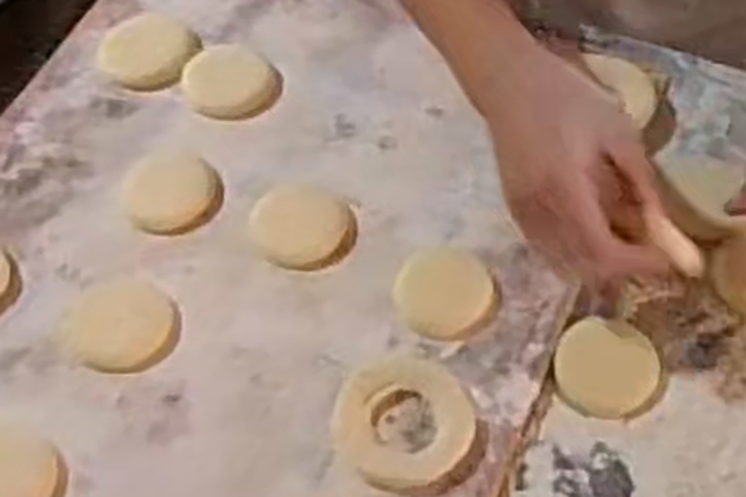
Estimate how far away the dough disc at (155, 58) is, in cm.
81.6
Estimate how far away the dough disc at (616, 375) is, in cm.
67.8
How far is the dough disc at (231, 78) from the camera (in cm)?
79.7
